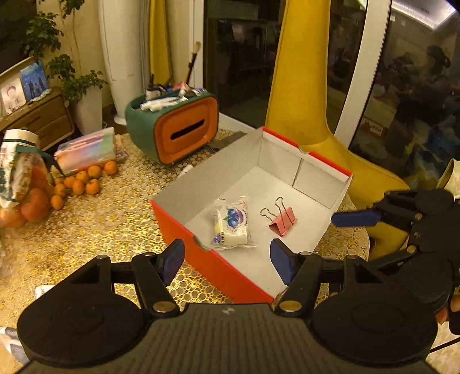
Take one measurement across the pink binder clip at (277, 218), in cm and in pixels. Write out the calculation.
Real size ~ 5.5 cm
Edge pixels: (268, 225), (292, 208)
Size in pixels = sqrt((292 - 268)**2 + (225 - 208)**2) = 29 px
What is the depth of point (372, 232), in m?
0.641
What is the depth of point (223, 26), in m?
1.336
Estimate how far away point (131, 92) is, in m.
1.380
